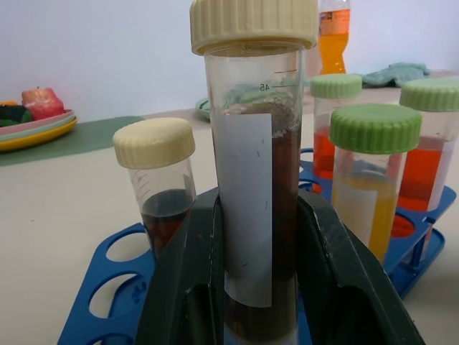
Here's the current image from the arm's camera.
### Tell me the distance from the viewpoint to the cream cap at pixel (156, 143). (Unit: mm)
The cream cap at pixel (156, 143) sits about 111 millimetres away.

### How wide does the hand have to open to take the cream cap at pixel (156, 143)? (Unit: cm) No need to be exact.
Around 3 centimetres, I'd say.

